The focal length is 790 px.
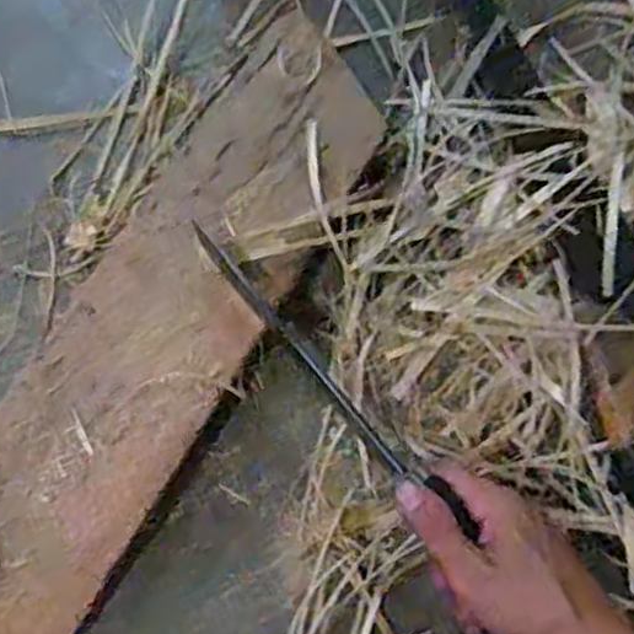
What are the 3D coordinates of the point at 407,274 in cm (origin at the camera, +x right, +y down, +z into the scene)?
(6.3, -3.0, 57.3)

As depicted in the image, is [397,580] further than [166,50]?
No

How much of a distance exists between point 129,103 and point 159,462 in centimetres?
28.8

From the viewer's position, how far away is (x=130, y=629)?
19.41 inches

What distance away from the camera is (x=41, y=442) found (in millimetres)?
479

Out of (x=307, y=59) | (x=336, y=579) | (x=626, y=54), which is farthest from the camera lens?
(x=626, y=54)

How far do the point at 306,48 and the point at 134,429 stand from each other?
302 millimetres

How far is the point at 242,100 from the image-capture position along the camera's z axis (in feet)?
1.827

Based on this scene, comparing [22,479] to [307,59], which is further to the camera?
[307,59]

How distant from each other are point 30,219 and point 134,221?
9.7 centimetres

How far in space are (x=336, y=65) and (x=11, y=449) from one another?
0.361 meters

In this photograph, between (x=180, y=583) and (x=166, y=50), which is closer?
(x=180, y=583)

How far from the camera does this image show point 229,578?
51.9 centimetres

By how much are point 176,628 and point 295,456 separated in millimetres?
137

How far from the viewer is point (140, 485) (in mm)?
484

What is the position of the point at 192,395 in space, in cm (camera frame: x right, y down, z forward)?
(-8.1, 5.0, 50.0)

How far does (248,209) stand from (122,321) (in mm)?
117

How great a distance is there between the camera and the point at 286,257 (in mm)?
532

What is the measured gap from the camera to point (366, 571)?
52.5 cm

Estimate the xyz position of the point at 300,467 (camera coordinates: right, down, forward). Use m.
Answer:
(-0.013, 0.104, 0.547)

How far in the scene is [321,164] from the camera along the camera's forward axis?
54.9 cm

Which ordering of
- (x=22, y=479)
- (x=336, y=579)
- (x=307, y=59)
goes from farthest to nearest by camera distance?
(x=307, y=59), (x=336, y=579), (x=22, y=479)

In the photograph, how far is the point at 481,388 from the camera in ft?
1.857
